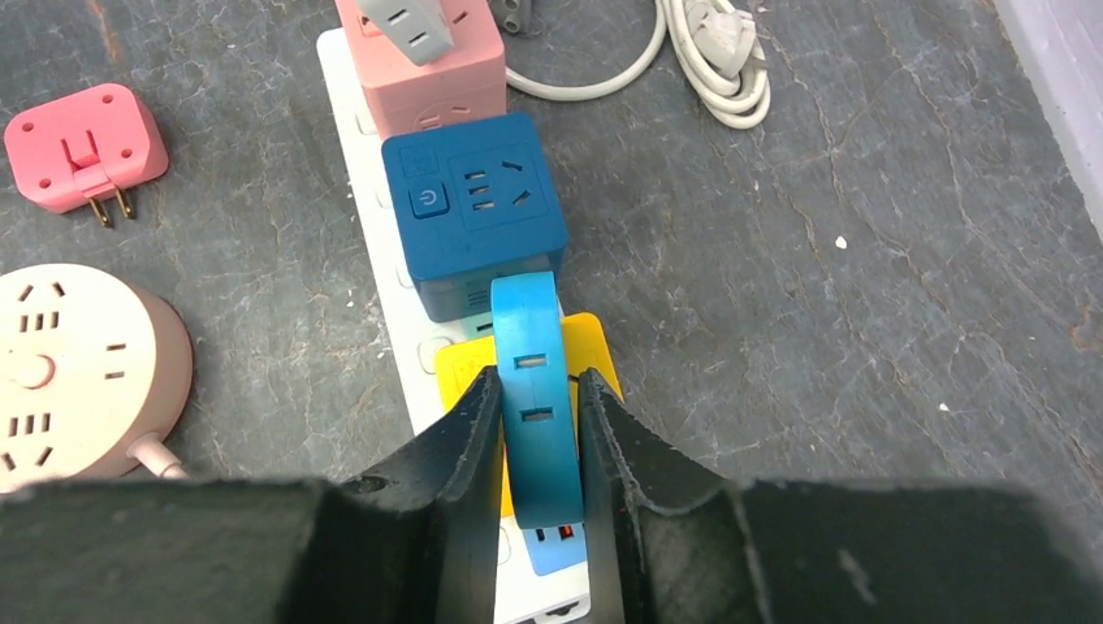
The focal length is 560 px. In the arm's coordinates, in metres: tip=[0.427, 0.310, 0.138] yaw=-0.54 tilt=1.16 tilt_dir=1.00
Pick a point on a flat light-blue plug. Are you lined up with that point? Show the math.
Flat light-blue plug: at (524, 326)
Going straight down, the gripper lands at: (542, 377)
Gap right in the picture ≈ -0.006 m
Gap up in the picture ≈ 0.009 m
Picture right, in the arm's axes = (cos(yaw), sin(yaw)) = (cos(-0.54), sin(-0.54)) = (0.858, -0.514)
Picture up, in the arm's axes = (-sin(yaw), cos(yaw)) = (0.514, 0.858)
Move = gap right × picture right + gap up × picture up = -0.006 × (0.858, -0.514) + 0.009 × (0.514, 0.858) = (-0.001, 0.011) m
Target = tip + move = (0.427, 0.310) + (-0.001, 0.011) = (0.426, 0.321) m
Distance to move = √((-0.001)² + 0.011²) = 0.011 m
Lined up (within 0.02 m)? 0.011 < 0.02, so yes
